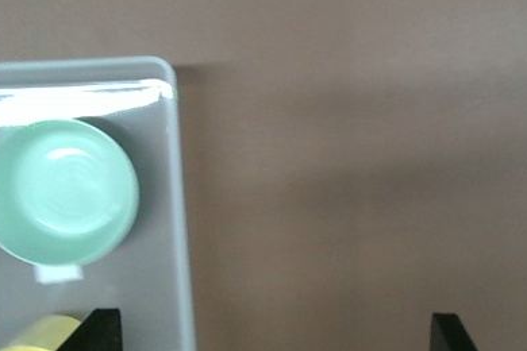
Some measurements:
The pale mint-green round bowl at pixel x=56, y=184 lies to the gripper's left.
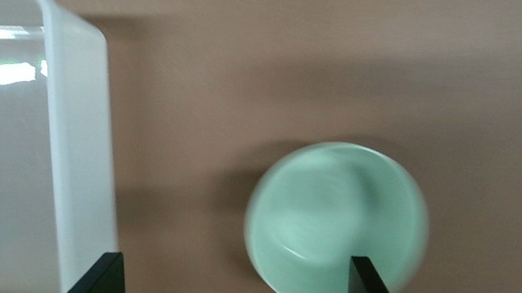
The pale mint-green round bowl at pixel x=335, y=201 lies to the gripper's right.
